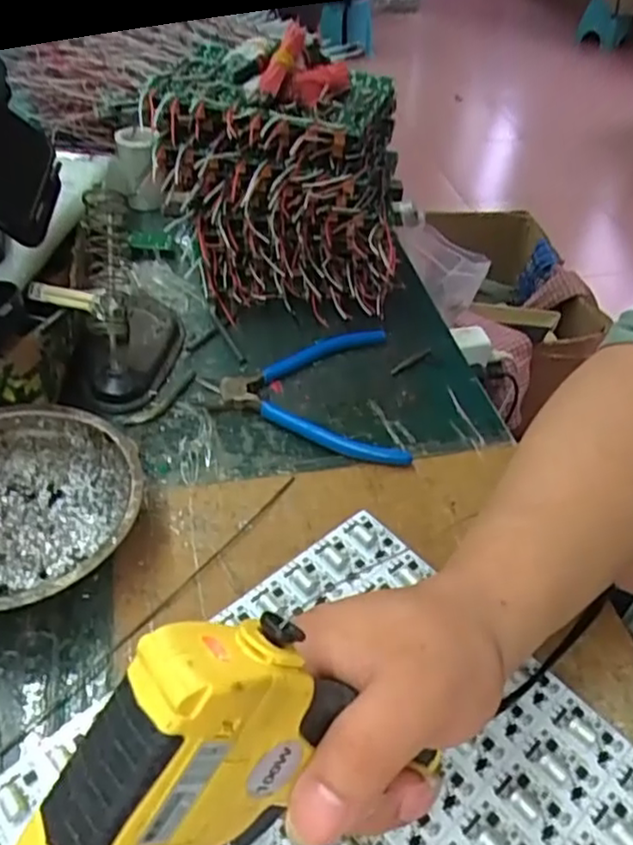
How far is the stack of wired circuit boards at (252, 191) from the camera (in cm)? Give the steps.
Opposite edges: (290, 24), (290, 308)
Physical size across the view: about 20.8 cm
Size in pixels = 308 - 24 = 284 px
Focal length: about 660 px
Distance = focal length * physical size / size in pixels = 660 * 20.8 / 284 = 48.3 cm
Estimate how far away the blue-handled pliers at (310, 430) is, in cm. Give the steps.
Opposite edges: (221, 382), (411, 463)
Physical size across the view: about 14.2 cm
Size in pixels = sqrt((411 - 221)^2 + (463 - 382)^2) = 207 px
Distance = focal length * physical size / size in pixels = 660 * 14.2 / 207 = 45.3 cm
